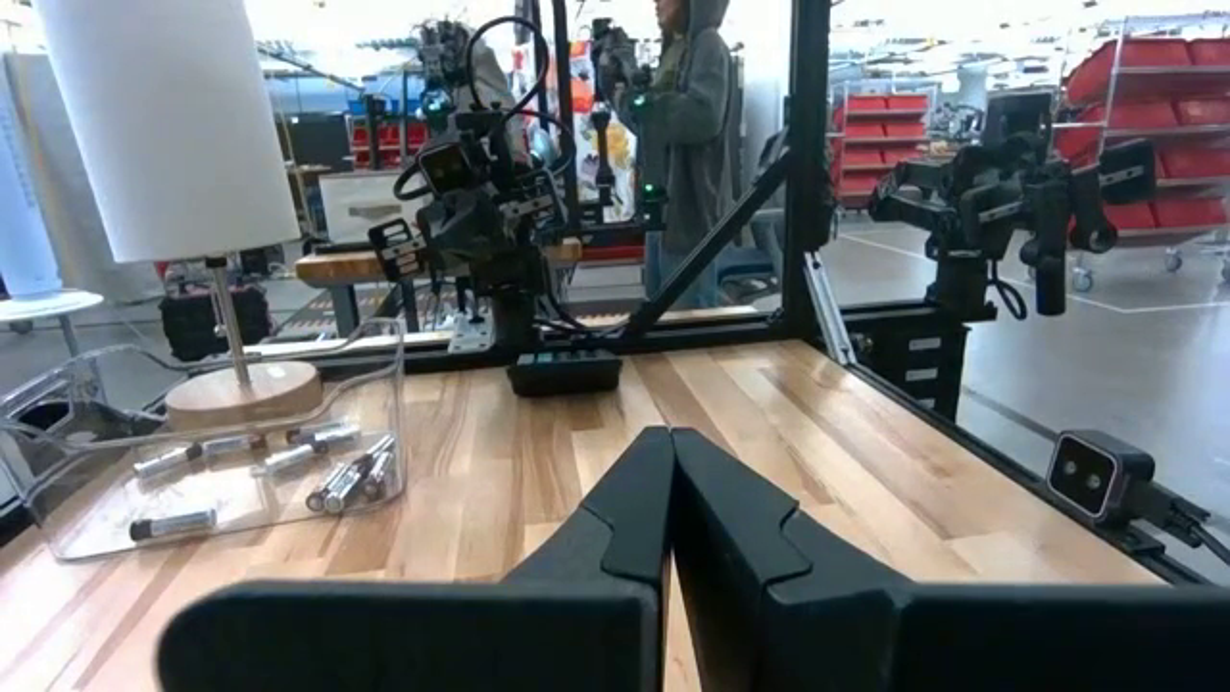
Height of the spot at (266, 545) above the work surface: 0.0 centimetres
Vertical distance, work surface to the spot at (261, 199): 21.4 centimetres
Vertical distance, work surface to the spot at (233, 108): 29.3 centimetres
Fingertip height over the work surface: 20.1 centimetres
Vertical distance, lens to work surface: 25.5 centimetres
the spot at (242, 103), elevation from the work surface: 29.7 centimetres
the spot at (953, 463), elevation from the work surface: 0.0 centimetres
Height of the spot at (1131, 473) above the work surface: 4.2 centimetres
